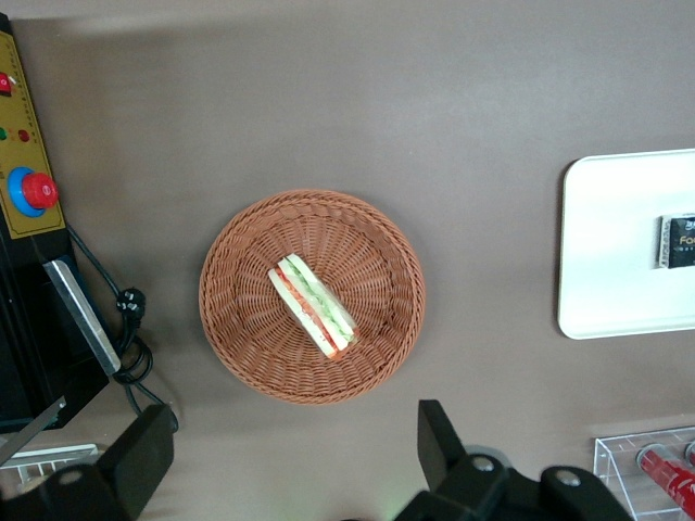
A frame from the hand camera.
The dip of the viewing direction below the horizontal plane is 77 degrees.
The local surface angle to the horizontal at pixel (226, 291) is 57 degrees.
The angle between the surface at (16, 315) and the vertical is 14 degrees.
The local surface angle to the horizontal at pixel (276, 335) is 3 degrees.
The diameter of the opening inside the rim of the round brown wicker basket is 27.5 cm.
